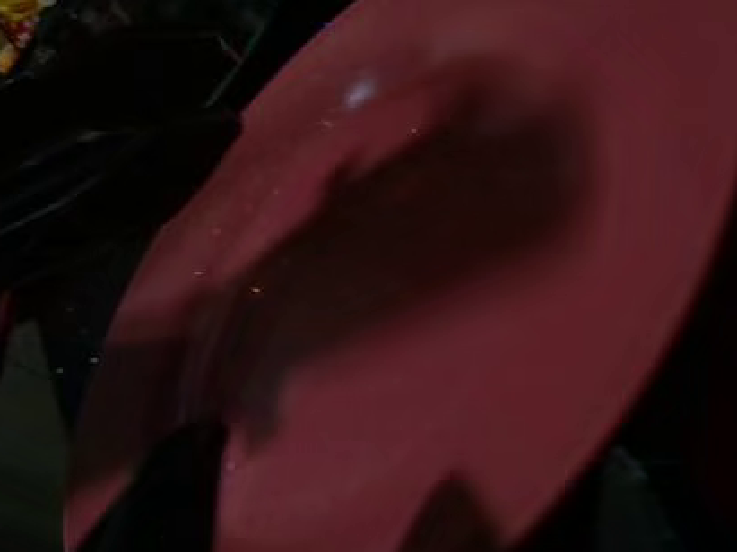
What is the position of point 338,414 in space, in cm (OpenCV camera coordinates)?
(-0.8, 3.4, 17.8)

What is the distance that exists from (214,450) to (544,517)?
4.7 centimetres

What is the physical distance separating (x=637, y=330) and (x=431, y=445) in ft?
0.168

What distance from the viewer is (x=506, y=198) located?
7.01 inches

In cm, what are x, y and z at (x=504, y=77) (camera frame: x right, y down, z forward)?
(3.6, -5.2, 19.8)

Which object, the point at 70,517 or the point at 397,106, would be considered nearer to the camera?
the point at 70,517

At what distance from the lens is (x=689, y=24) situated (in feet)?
0.457

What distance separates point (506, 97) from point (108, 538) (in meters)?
0.156

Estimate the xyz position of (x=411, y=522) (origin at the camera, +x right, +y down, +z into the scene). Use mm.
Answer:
(8, 44, 128)

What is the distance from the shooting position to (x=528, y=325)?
0.474ft

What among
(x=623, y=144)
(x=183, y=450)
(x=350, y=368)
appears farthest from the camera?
(x=350, y=368)

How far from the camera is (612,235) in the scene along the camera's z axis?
5.42 inches

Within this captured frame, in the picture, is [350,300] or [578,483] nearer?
[578,483]

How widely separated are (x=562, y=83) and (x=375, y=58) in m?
0.085

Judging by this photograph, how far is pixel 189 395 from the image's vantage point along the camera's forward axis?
23.0 cm

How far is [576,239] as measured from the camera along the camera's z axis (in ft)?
0.487

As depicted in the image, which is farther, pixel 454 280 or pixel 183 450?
pixel 454 280

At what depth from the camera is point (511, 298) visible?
0.508ft

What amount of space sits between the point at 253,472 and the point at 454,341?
0.066m

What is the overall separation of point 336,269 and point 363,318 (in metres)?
0.029

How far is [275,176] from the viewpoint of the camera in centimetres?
26.2

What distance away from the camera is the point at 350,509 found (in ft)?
0.490

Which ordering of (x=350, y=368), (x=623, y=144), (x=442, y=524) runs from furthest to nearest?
1. (x=350, y=368)
2. (x=623, y=144)
3. (x=442, y=524)
